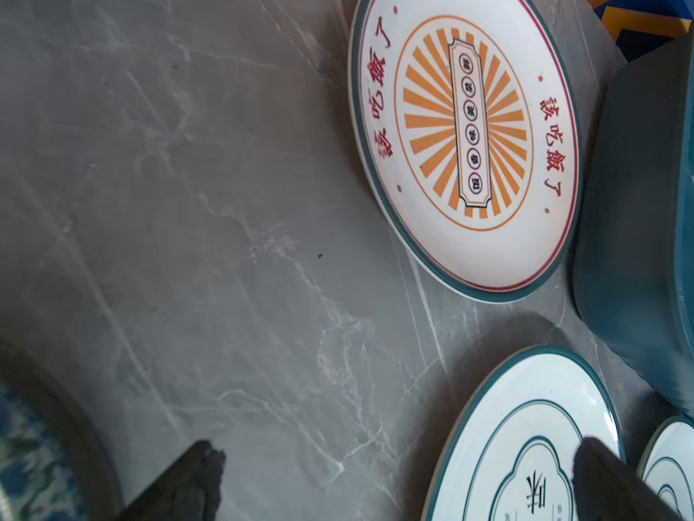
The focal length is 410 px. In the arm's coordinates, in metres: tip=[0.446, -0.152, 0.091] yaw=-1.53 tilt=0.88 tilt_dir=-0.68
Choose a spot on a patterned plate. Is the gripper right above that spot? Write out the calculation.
Patterned plate: at (34, 453)
Spot straight below the gripper: (264, 402)
Offset right in the image ≈ -0.063 m
Offset up in the image ≈ 0.000 m
Image right, in the arm's axes = (cos(yaw), sin(yaw)) = (cos(-1.53), sin(-1.53)) = (0.041, -0.999)
Image up, in the arm's axes = (-sin(yaw), cos(yaw)) = (0.999, 0.041)
Move = offset right · image right + offset up · image up = -0.063 · (0.041, -0.999) + 0.000 · (0.999, 0.041) = (-0.003, 0.063) m
Goal = tip + move = (0.446, -0.152) + (-0.003, 0.063) = (0.443, -0.089) m
Distance to move = √((-0.003)² + 0.063²) = 0.063 m
Lined up (within 0.02 m)? 0.063 ≥ 0.02, so no
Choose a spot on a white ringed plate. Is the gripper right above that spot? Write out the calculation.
White ringed plate: at (519, 479)
Spot straight below the gripper: (264, 402)
Offset right in the image ≈ 0.150 m
Offset up in the image ≈ -0.060 m
Image right, in the arm's axes = (cos(yaw), sin(yaw)) = (cos(-1.53), sin(-1.53)) = (0.041, -0.999)
Image up, in the arm's axes = (-sin(yaw), cos(yaw)) = (0.999, 0.041)
Move = offset right · image right + offset up · image up = 0.150 · (0.041, -0.999) + (-0.060) · (0.999, 0.041) = (-0.054, -0.152) m
Goal = tip + move = (0.446, -0.152) + (-0.054, -0.152) = (0.392, -0.304) m
Distance to move = √((-0.054)² + (-0.152)²) = 0.161 m
Lined up (within 0.02 m)? 0.161 ≥ 0.02, so no
